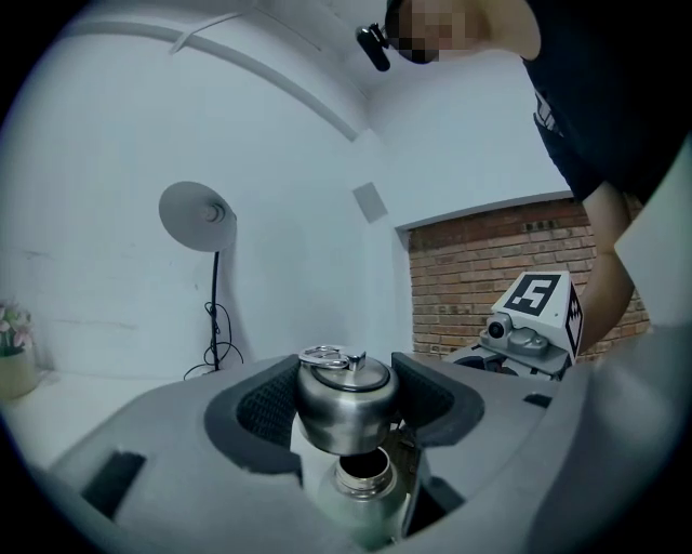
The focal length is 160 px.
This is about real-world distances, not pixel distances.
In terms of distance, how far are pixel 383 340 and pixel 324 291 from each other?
1.438 ft

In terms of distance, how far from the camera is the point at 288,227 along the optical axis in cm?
60.7

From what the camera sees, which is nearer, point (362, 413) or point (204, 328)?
point (362, 413)

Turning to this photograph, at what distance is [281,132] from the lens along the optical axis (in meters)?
0.601

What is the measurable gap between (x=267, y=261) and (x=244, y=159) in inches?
16.20

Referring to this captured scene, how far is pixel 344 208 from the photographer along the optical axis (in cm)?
85.8

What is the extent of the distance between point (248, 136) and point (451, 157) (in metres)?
1.012

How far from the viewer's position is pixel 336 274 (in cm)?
76.3

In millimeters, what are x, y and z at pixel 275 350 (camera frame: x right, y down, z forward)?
(-245, 258, 512)

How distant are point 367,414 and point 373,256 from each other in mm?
904

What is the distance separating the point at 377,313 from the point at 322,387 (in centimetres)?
85.2

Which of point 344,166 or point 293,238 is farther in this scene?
point 344,166

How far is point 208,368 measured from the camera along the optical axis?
0.340 metres

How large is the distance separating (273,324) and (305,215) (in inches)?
18.03

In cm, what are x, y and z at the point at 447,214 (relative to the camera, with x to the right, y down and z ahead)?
(52.6, -31.9, 73.9)

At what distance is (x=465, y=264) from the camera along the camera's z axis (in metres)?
0.780

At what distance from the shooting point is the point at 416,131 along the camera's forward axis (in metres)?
0.817

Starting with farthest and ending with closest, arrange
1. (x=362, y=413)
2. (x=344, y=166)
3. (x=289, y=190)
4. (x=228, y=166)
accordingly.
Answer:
1. (x=344, y=166)
2. (x=289, y=190)
3. (x=228, y=166)
4. (x=362, y=413)

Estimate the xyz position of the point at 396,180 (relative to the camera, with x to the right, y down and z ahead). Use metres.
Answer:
(0.314, -0.597, 0.906)

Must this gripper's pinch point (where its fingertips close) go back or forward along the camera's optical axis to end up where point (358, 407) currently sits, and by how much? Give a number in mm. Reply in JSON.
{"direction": "back", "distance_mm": 49}

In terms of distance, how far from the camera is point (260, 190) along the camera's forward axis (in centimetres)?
52.9

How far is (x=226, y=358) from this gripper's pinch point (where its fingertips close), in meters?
0.503

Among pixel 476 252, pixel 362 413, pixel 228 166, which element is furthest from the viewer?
pixel 476 252

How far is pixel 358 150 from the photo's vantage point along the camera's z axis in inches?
39.25

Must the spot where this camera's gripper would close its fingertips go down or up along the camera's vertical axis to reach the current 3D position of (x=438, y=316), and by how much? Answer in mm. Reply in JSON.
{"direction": "down", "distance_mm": 184}

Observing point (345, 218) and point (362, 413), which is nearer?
point (362, 413)

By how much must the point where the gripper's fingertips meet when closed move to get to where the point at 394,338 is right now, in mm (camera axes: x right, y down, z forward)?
(256, 288, 730)
